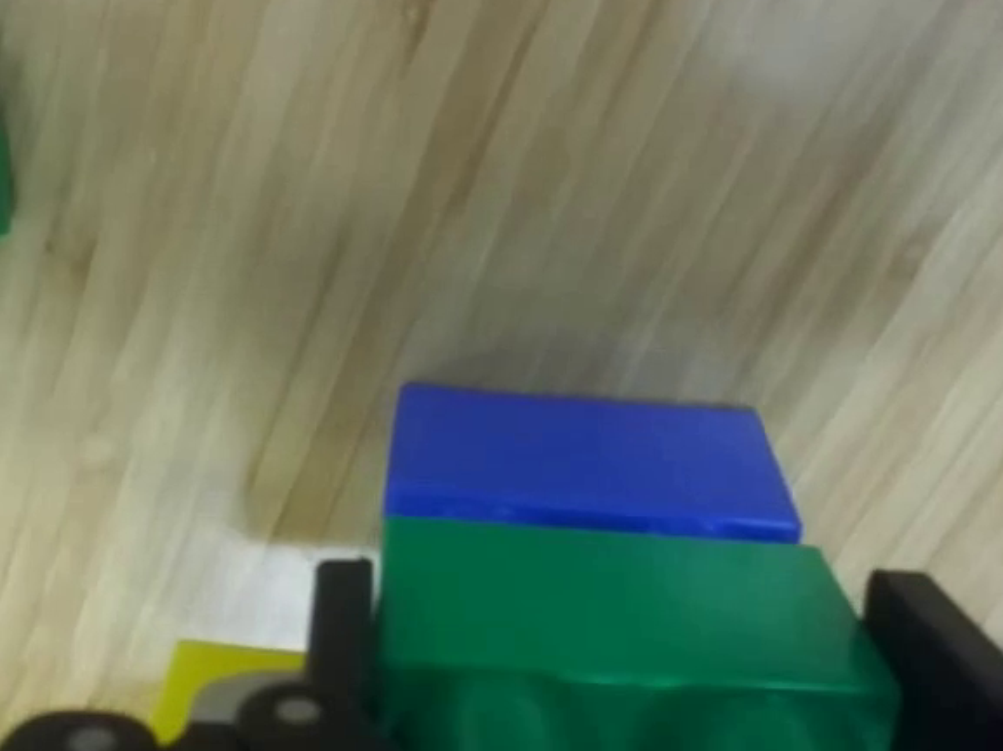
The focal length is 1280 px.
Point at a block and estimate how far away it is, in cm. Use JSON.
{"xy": [647, 468], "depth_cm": 20.1}
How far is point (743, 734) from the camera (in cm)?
14.7
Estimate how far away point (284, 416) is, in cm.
22.8
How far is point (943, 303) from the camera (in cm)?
21.3
